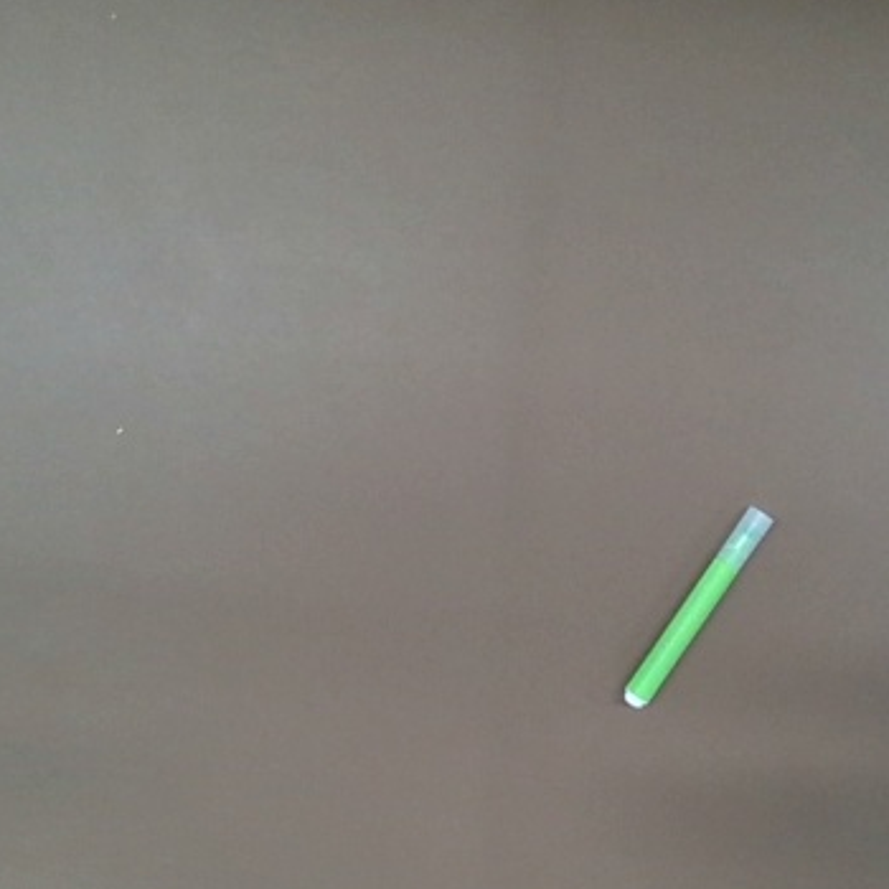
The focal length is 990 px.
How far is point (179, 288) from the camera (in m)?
0.550
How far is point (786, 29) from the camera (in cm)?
51.5
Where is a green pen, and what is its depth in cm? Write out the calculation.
Location: (753, 527)
Edges: (629, 705), (762, 513)
Size in pixels = sqrt((762 - 629)^2 + (705 - 513)^2) = 234 px
True size: about 13.3 cm
Depth = focal length * true size / size in pixels = 990 * 13.3 / 234 = 56.3 cm
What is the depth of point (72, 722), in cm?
59.6
